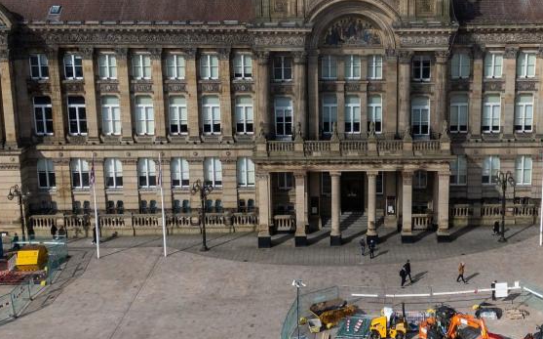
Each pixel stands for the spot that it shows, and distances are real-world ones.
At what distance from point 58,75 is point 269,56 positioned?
16.3 metres

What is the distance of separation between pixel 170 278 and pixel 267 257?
7.13m

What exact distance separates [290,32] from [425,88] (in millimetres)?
11115

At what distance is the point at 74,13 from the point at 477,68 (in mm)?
31602

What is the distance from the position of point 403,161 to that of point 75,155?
84.0ft

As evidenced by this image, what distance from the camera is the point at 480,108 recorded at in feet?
188

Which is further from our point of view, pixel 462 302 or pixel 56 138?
pixel 56 138

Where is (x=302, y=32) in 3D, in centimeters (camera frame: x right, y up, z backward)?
(230, 998, -5451)

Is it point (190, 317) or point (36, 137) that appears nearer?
point (190, 317)

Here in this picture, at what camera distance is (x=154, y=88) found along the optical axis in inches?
2348

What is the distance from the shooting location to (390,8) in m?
53.9

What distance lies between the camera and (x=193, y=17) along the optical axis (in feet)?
194

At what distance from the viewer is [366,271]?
167ft

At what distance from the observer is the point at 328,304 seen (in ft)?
146

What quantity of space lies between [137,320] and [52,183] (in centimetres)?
2087

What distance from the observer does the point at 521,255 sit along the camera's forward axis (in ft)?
170

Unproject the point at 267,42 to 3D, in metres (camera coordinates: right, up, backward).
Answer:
(-0.23, 9.34, -55.26)

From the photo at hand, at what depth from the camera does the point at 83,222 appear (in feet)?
199

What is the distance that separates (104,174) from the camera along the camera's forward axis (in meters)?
61.6

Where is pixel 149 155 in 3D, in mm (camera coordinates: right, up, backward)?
(-9361, 1145, -60715)

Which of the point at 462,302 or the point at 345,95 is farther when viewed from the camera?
the point at 345,95
